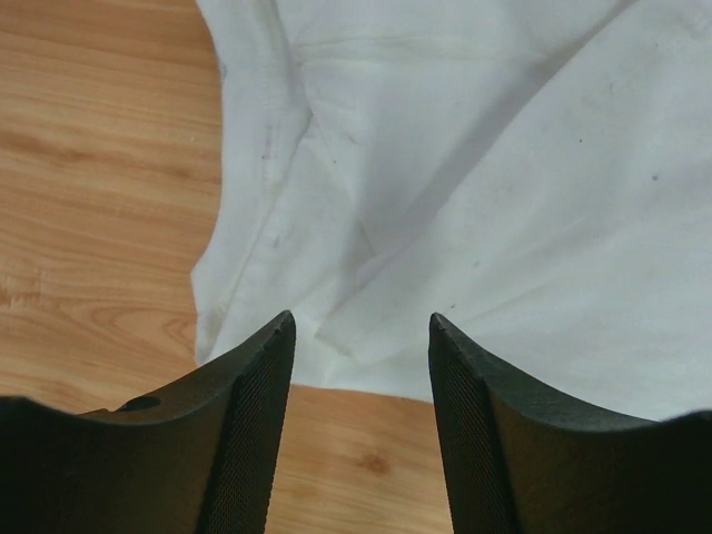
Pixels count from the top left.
Question: Tell me if the spot at [335, 259] is beyond 100 millimetres from the camera. (yes/no)
Answer: yes

Question: Compare the depth of the spot at [367, 345] and the spot at [145, 422]; which is closer to the camera?
Answer: The spot at [145, 422] is closest.

Question: Is it the spot at [439, 486] or the spot at [570, 276] that's farther from the camera?
Answer: The spot at [439, 486] is further.

Question: Say how far the spot at [335, 259] is from the spot at [507, 87]. I need it in millimeters. A rough figure will do.
Answer: Estimated: 105 millimetres.

Question: Let me check the distance from the spot at [439, 486] to the spot at [557, 329]. I need it in millimeters. A rough figure will do.
Answer: Estimated: 107 millimetres.

